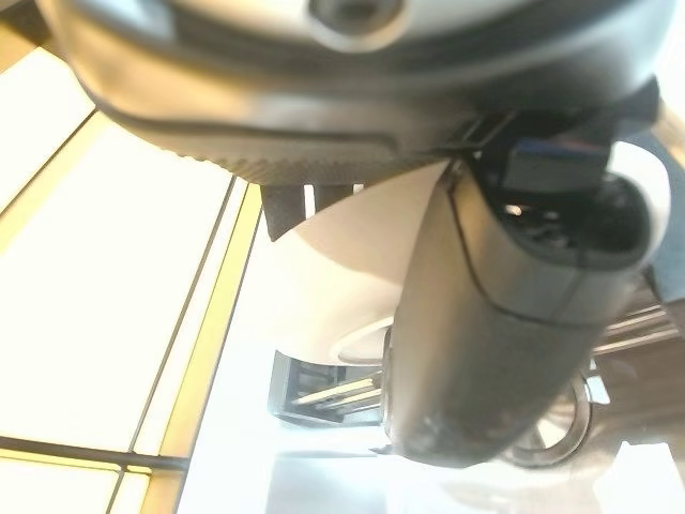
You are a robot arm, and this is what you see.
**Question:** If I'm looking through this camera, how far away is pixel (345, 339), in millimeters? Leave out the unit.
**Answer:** 101

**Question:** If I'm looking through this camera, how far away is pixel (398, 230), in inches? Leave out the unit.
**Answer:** 2.8

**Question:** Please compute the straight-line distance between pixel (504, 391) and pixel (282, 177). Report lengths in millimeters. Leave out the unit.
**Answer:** 64

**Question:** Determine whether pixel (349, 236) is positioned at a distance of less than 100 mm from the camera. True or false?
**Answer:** True.

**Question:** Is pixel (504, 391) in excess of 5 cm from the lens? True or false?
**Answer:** True.

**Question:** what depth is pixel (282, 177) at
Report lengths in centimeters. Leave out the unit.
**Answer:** 7.0

